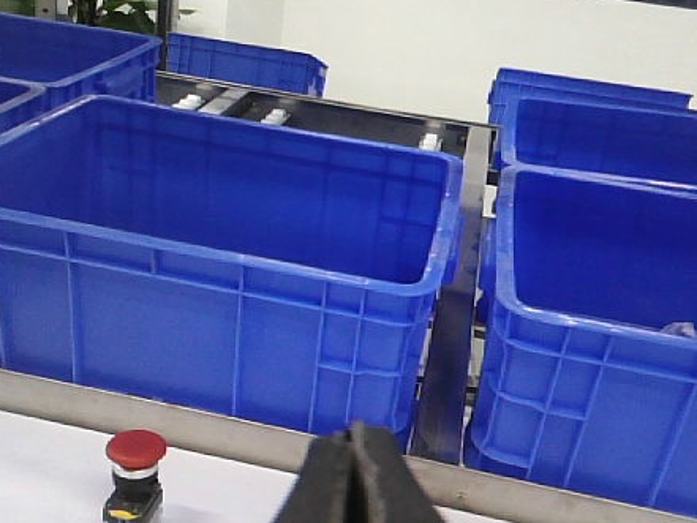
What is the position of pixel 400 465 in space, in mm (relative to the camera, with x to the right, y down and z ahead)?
(7, 26, 100)

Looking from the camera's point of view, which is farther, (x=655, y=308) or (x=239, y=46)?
(x=239, y=46)

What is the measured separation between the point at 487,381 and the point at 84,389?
327 millimetres

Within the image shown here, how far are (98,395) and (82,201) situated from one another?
303mm

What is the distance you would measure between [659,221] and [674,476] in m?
0.307

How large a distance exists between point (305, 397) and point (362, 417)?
0.156 feet

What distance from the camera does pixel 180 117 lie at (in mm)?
853

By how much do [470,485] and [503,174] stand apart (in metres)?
0.324

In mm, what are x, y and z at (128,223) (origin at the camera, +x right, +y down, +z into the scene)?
(-256, -44, 907)

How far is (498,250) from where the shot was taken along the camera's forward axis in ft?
2.025

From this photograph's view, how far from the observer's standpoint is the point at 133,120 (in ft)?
2.841

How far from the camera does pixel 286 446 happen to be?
620 millimetres

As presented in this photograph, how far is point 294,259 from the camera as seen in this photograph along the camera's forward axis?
893mm

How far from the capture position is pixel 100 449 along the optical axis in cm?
62.0

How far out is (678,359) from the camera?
532mm

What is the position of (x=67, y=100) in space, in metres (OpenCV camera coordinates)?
(-0.326, -0.187, 0.907)

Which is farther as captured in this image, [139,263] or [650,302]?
[650,302]

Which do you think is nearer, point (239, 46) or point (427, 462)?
point (427, 462)

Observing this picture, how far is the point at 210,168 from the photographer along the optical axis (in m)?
0.869

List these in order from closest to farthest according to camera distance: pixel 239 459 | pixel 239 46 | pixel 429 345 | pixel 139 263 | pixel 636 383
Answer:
pixel 636 383
pixel 139 263
pixel 239 459
pixel 429 345
pixel 239 46

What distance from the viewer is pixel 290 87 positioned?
217.4 centimetres

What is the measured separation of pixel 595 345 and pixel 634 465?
0.358 ft

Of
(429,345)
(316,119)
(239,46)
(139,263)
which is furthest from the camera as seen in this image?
(239,46)
